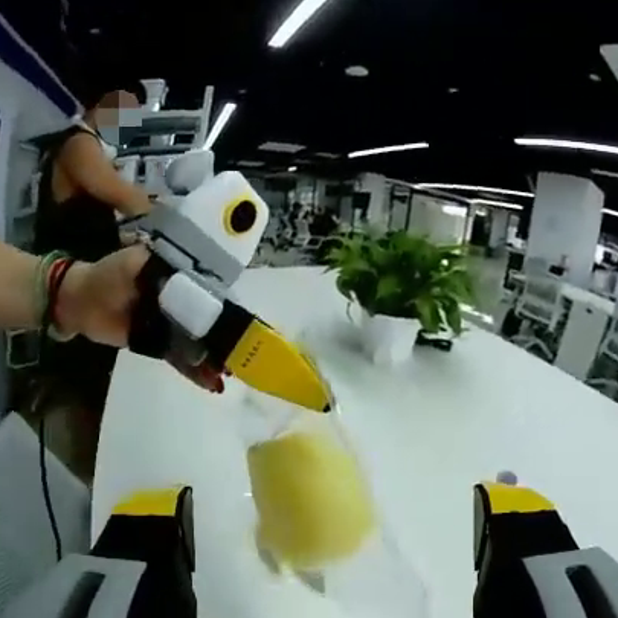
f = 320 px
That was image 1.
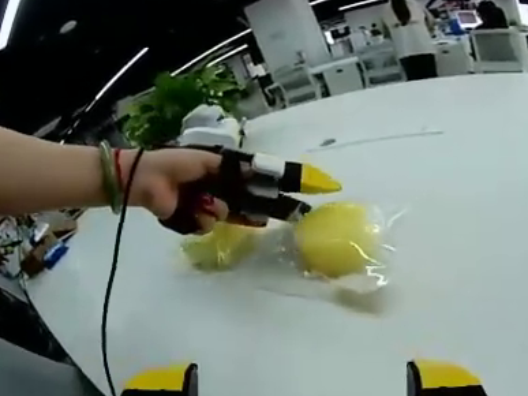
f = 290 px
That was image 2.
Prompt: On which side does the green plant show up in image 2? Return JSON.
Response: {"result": "left"}

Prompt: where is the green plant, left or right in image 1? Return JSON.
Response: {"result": "right"}

